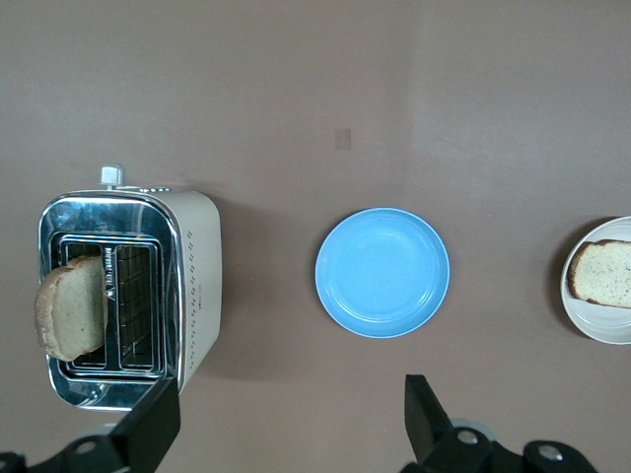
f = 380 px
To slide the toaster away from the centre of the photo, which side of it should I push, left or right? right
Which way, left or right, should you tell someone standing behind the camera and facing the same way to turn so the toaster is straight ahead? left
